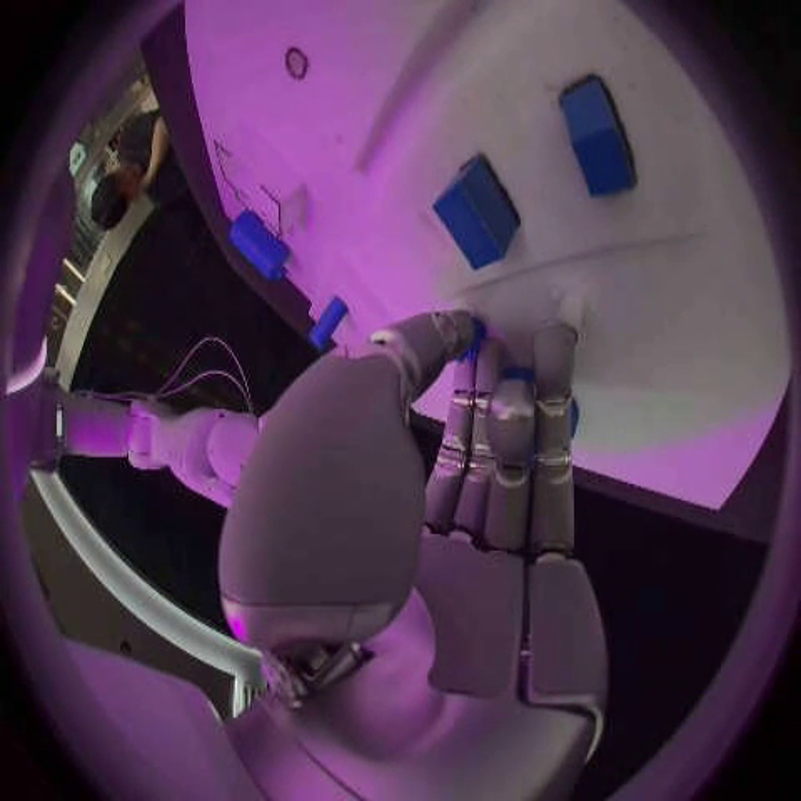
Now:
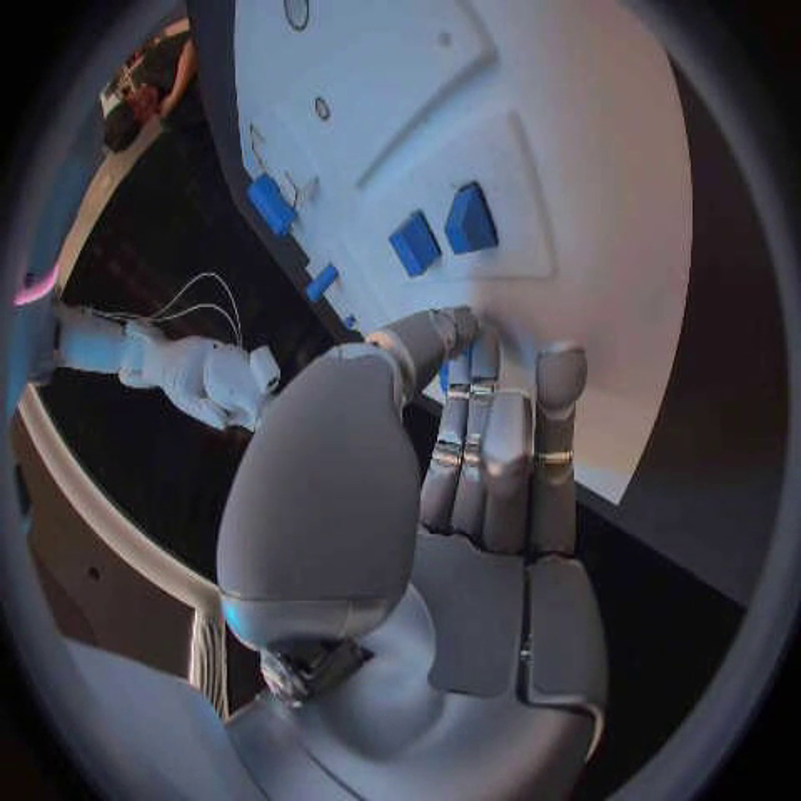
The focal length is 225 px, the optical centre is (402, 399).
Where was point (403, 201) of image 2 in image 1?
[443, 152]
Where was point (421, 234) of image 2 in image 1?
[490, 190]
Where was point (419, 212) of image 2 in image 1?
[479, 158]
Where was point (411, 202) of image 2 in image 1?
[460, 148]
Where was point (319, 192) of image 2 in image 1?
[310, 208]
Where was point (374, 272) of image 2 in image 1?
[396, 292]
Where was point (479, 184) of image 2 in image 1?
[590, 85]
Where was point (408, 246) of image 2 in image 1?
[475, 207]
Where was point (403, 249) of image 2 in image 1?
[462, 218]
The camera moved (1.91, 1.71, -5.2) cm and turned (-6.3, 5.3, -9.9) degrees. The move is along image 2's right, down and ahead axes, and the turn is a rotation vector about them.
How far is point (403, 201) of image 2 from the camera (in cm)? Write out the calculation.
Match in image 1: (443, 152)
Lens distortion: too large to triangulate
Estimated depth ≈ 10.3 cm
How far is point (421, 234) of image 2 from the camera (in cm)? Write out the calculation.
Match in image 1: (490, 190)
Lens distortion: too large to triangulate
Estimated depth ≈ 9.9 cm
